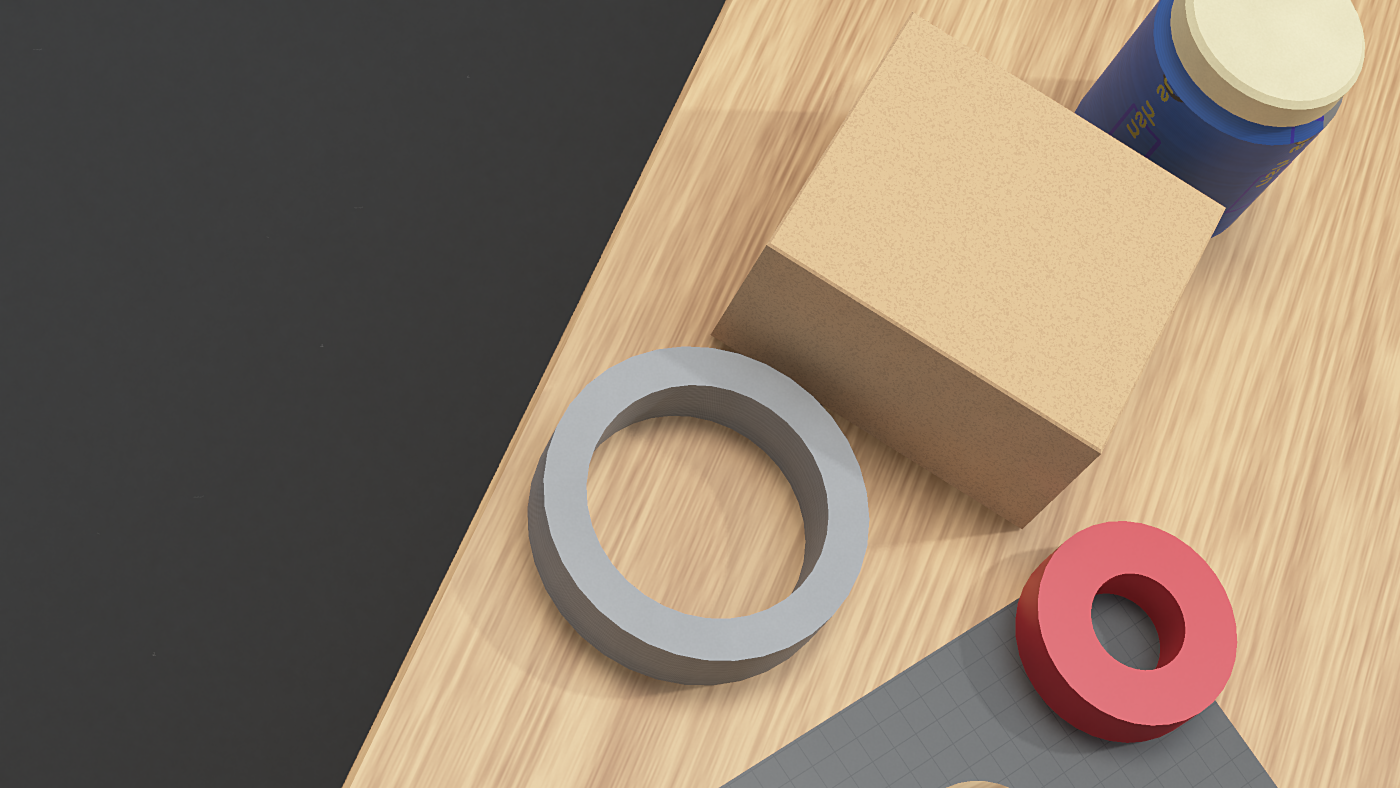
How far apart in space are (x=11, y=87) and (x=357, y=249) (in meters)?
0.24

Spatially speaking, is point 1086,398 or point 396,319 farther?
point 396,319

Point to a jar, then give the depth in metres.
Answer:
(1228, 89), 0.794 metres

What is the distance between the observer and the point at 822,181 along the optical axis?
2.529 ft

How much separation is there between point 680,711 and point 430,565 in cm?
77.8

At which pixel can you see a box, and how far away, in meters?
(973, 274), 0.772 meters

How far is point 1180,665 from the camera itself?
78.8 cm

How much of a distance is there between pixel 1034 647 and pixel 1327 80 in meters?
0.20

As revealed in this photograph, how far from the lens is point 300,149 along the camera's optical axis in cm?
161.2

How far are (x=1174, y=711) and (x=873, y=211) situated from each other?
7.11 inches

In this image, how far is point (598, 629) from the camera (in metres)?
0.75

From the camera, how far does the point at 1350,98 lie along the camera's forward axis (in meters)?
0.93

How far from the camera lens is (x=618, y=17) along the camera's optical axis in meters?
1.72

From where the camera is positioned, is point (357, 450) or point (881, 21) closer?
point (881, 21)

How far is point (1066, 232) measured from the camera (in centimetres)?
78.7

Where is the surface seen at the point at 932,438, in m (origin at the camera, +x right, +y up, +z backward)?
(0.074, -0.014, -0.797)

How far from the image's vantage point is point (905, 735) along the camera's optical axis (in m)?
0.78

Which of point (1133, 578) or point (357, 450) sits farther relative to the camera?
point (357, 450)

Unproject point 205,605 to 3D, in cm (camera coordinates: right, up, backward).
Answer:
(-28.9, -12.4, -147.3)
